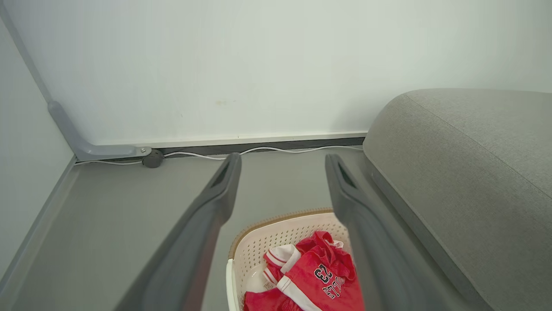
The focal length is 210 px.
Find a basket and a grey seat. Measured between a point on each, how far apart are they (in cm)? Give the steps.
Basket: pixel (282, 230), depth ≈ 40.4 cm
Grey seat: pixel (459, 141), depth ≈ 39.1 cm
Offset across the image ≈ 37.5 cm
Depth offset = 40.4 - 39.1 = 1.3 cm
Total distance = sqrt(offset across the image^2 + depth offset^2) = sqrt(37.5^2 + 1.3^2) = 37.5 cm
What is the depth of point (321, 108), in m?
0.676
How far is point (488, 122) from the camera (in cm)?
39.7
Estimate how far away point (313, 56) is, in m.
0.558
